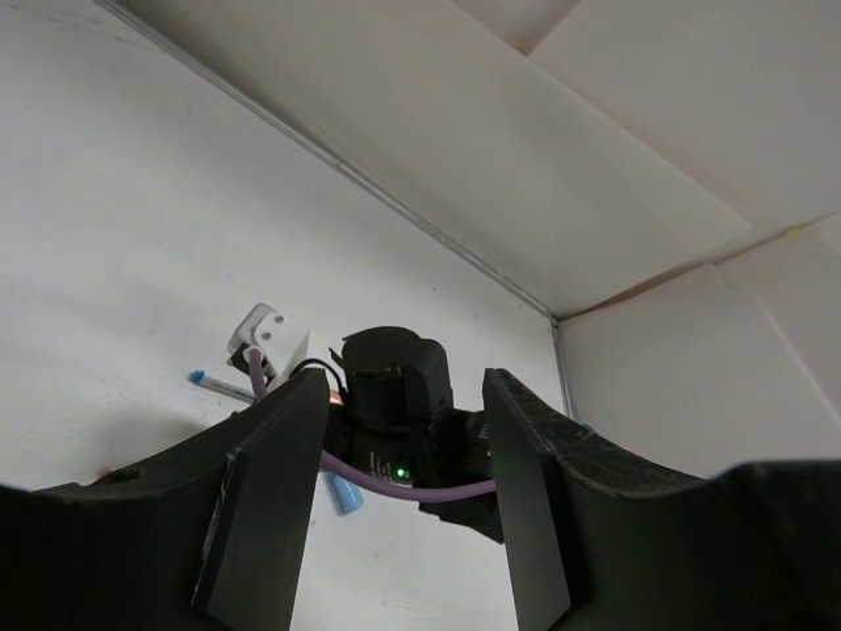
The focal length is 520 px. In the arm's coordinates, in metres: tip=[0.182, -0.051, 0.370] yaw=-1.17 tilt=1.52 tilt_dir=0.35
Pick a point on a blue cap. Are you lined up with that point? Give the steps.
Blue cap: at (346, 500)
Spot straight below the gripper: (58, 556)
Offset right in the image: about 0.243 m
Offset up in the image: about 0.087 m
Image right, in the arm's axes = (cos(yaw), sin(yaw)) = (cos(-1.17), sin(-1.17)) = (0.390, -0.921)
Image up, in the arm's axes = (-sin(yaw), cos(yaw)) = (0.921, 0.390)
Move = offset right * image right + offset up * image up = 0.243 * (0.390, -0.921) + 0.087 * (0.921, 0.390) = (0.175, -0.190) m
Goal = tip + move = (0.182, -0.051) + (0.175, -0.190) = (0.357, -0.241) m
Length of the move = sqrt(0.175^2 + (-0.190)^2) = 0.258 m
Lined up (within 0.02 m)? 0.258 >= 0.02, so no
